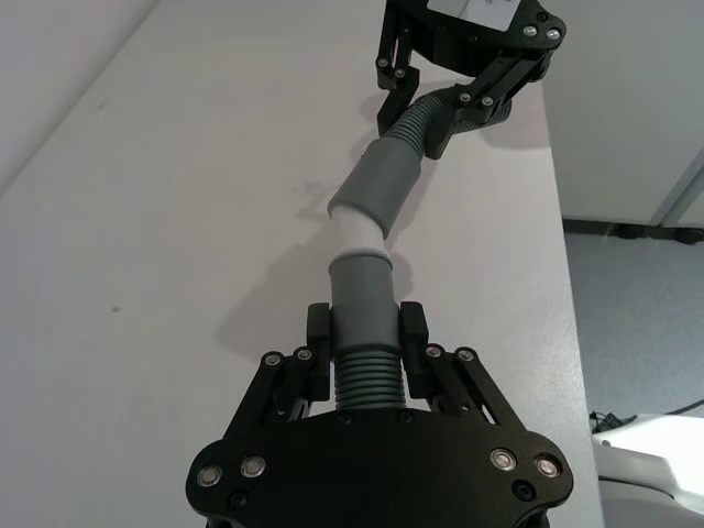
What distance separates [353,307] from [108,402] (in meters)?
0.204

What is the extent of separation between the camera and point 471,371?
137 millimetres

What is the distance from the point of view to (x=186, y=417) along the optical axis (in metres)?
0.263

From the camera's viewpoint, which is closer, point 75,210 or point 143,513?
point 143,513

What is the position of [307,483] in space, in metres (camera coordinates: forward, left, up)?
(0.089, 0.010, -0.047)

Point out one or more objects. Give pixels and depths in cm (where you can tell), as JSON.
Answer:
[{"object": "sleeve", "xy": [380, 187]}, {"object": "tapered cuff", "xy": [361, 287], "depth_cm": 16.1}]

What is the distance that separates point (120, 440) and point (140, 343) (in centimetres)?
6.9

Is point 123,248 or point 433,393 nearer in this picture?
point 433,393

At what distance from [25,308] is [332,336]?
0.294m

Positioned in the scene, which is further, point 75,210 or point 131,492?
point 75,210

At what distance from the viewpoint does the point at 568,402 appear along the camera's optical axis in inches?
10.50

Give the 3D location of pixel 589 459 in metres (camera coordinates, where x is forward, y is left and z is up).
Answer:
(0.240, -0.132, -0.113)

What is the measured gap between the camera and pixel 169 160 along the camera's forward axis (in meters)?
0.468

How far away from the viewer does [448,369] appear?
13.8 cm

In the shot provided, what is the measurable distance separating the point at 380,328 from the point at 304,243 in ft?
0.766

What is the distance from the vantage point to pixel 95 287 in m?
0.339

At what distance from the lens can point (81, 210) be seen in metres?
0.407

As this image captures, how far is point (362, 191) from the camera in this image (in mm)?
187
